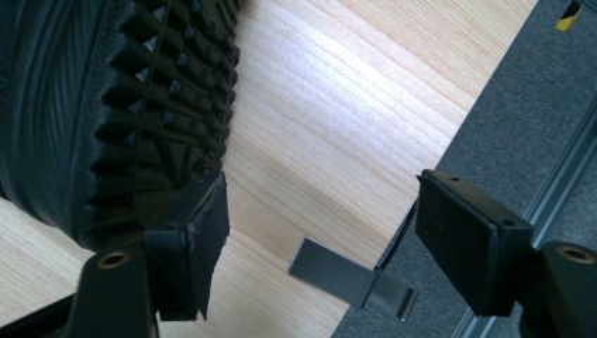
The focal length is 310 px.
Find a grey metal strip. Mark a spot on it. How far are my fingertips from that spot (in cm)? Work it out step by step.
Where the fingertips would meet: at (322, 186), depth ≈ 11.2 cm
Grey metal strip: at (352, 276), depth ≈ 16.3 cm
Ahead = object depth − fingertip depth = 16.3 − 11.2 = 5.1 cm
Right of the fingertips ≈ 2.0 cm
Down from the fingertips ≈ 5.1 cm
Total distance = √(ahead² + right² + down²) = √(5.1² + 2.0² + 5.1²) = 7.5 cm
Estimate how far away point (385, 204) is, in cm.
17.1
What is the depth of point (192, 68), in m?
0.11
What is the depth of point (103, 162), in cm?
7.9
